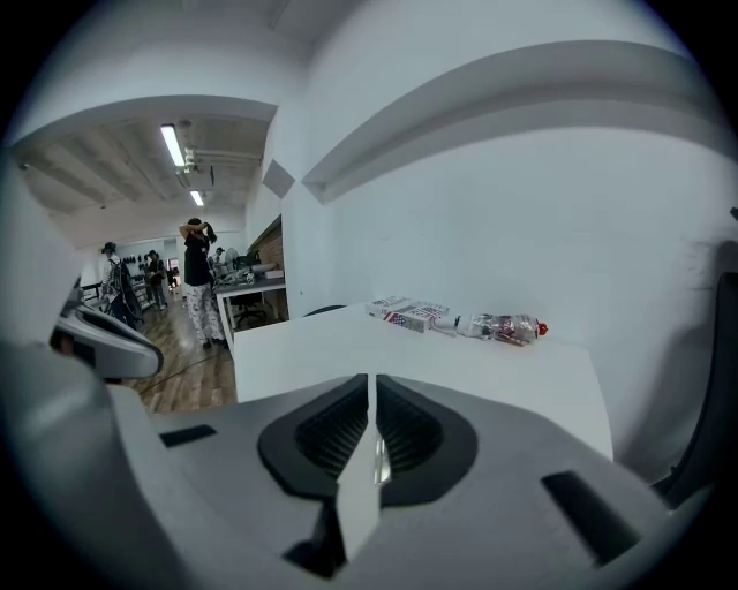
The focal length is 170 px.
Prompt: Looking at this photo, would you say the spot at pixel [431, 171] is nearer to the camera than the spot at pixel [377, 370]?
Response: no

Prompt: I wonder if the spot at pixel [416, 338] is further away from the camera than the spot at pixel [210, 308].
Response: no

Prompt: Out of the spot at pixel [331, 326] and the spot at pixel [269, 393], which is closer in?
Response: the spot at pixel [269, 393]

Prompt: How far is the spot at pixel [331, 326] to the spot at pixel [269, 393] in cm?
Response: 30.0 cm

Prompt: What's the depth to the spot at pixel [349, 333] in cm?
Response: 48.7 cm

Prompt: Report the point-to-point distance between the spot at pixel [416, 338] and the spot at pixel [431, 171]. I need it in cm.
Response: 55.8 cm

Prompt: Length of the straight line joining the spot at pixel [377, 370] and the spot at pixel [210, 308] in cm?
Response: 251.3 cm

